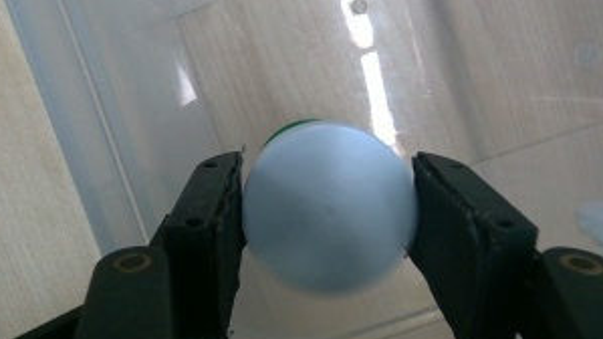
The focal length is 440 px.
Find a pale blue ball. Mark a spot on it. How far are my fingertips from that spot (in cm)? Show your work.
Where the fingertips would meet: at (324, 184), depth ≈ 11.2 cm
Pale blue ball: at (329, 220), depth ≈ 8.7 cm
Forward = object depth - fingertip depth = 8.7 - 11.2 = -2.5 cm
Right of the fingertips ≈ -0.1 cm
Down from the fingertips ≈ 0.6 cm
Total distance = √(forward² + right² + down²) = √((-2.5)² + (-0.1)² + 0.6²) = 2.6 cm
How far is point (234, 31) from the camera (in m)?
0.168
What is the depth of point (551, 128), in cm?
17.3
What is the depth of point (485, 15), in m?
0.167
